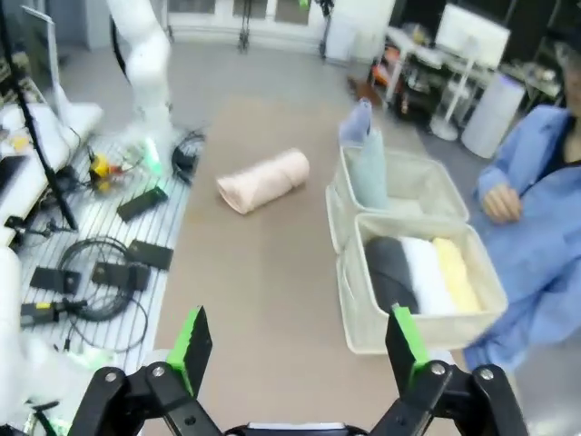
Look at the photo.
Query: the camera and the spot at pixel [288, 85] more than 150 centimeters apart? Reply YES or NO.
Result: YES.
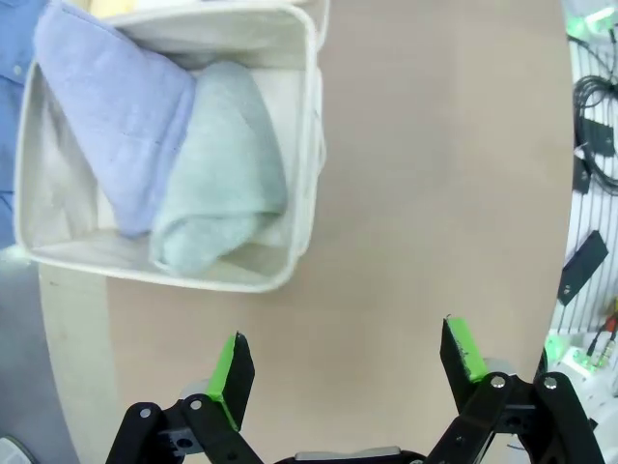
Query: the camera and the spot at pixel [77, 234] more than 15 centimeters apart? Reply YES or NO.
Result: YES.
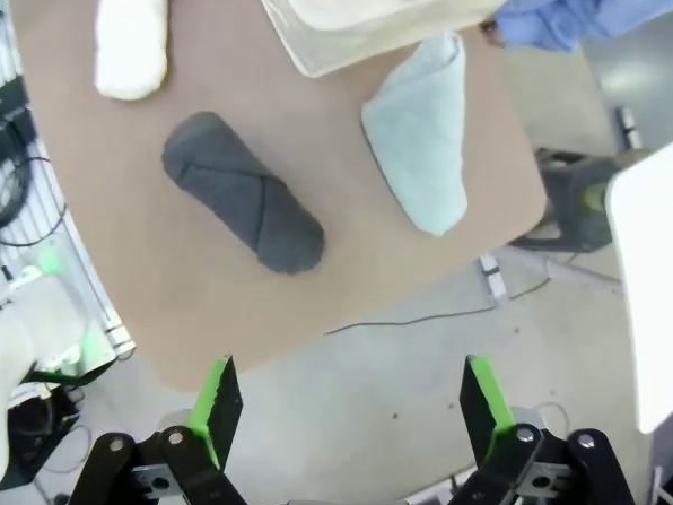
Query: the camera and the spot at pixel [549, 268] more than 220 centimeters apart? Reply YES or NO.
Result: NO.
